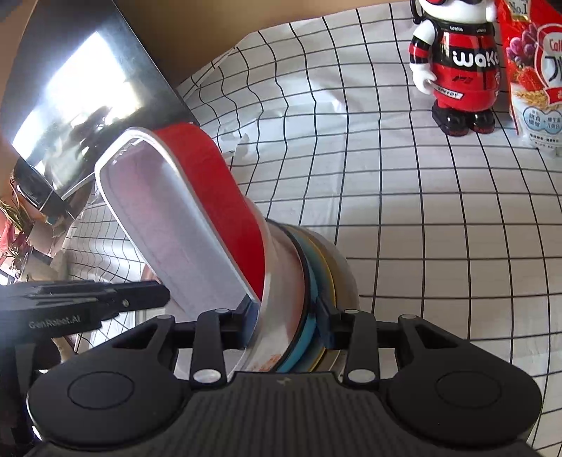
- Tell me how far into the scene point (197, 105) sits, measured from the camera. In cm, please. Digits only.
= 41.0
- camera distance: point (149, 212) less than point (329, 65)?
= Yes
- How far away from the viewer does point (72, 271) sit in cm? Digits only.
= 54.3
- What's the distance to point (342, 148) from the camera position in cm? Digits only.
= 34.2
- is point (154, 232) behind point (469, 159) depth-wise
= No
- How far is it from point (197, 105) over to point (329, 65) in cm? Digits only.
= 24.0
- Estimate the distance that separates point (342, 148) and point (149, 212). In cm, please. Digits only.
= 27.3
